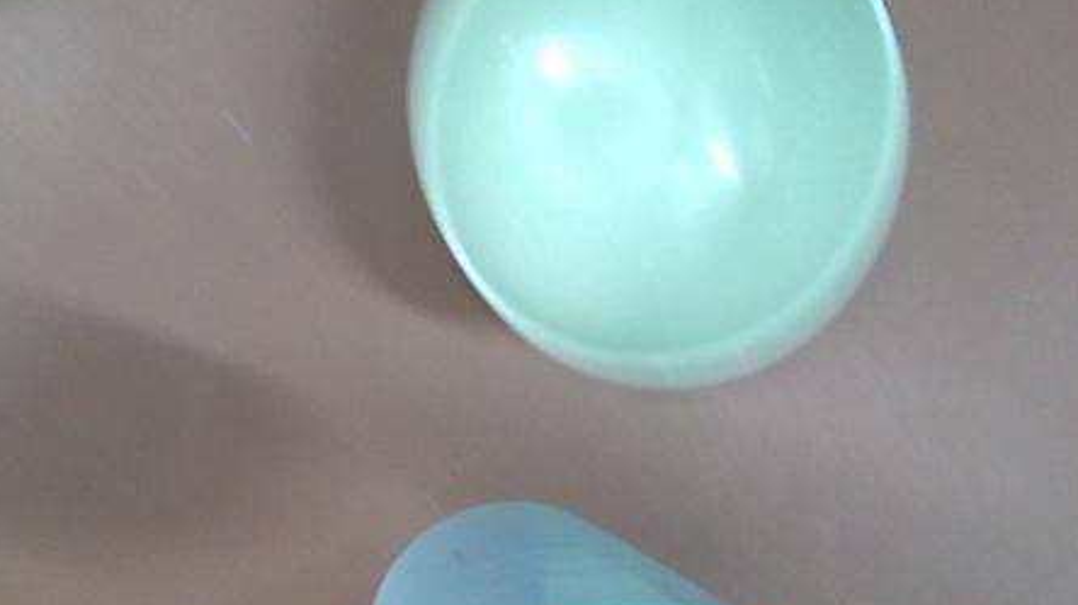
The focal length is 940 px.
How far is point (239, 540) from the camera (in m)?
0.31
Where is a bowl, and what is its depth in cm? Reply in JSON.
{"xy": [656, 105], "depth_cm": 28.6}
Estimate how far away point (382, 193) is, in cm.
29.5
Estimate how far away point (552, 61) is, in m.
0.28
